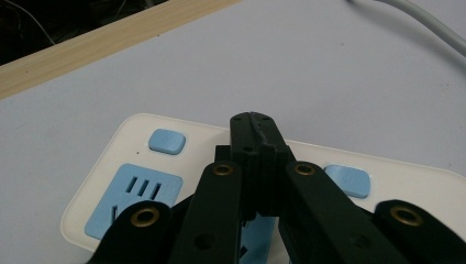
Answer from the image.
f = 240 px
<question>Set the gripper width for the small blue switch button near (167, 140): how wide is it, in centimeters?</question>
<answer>1.2 centimeters.</answer>
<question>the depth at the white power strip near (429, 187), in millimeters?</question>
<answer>94 millimeters.</answer>
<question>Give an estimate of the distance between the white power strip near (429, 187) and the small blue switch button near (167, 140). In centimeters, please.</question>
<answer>11.5 centimeters.</answer>
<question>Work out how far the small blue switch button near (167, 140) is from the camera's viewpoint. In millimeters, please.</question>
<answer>119 millimeters.</answer>
